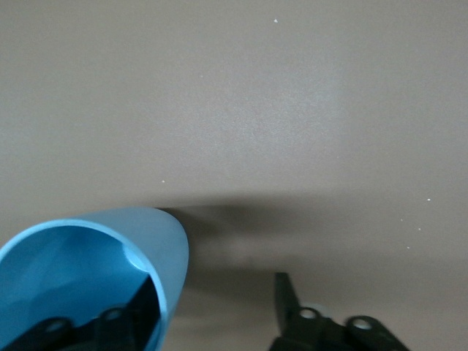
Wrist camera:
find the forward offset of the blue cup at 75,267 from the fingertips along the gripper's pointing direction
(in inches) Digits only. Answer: 0.2
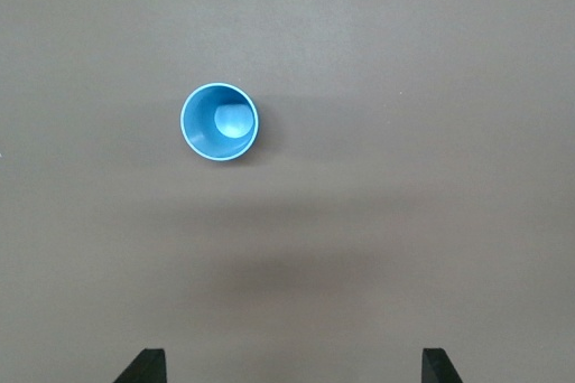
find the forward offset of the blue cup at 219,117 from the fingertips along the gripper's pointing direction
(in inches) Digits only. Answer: 15.2
